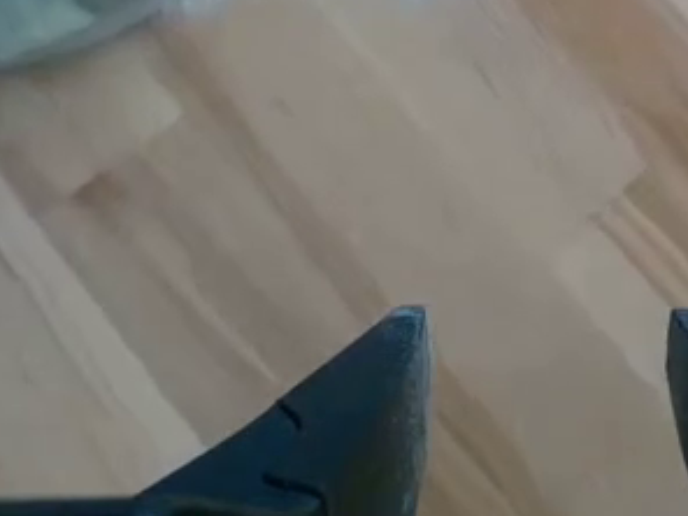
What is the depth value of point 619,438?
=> 0.173 metres or so.
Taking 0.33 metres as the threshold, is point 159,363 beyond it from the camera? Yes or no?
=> no
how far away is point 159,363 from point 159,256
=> The distance is about 0.025 metres.
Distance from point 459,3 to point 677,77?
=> Estimated: 0.063 metres.
